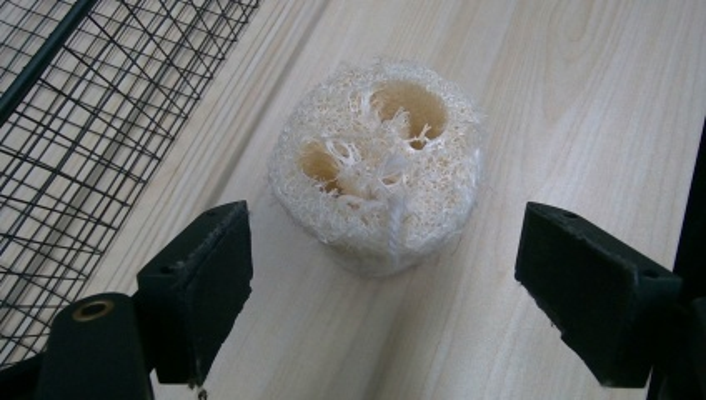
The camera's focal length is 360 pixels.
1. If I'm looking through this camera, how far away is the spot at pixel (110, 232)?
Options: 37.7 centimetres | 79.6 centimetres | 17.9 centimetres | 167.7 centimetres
17.9 centimetres
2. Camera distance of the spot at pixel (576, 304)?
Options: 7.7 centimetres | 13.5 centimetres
7.7 centimetres
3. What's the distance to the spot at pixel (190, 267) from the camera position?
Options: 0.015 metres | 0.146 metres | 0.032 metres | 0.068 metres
0.068 metres
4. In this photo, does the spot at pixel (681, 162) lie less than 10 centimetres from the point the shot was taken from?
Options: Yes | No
No
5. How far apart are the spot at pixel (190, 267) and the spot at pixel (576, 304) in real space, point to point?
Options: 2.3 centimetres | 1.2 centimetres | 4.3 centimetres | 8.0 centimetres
8.0 centimetres
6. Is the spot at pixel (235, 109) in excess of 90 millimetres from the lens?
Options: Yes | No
Yes
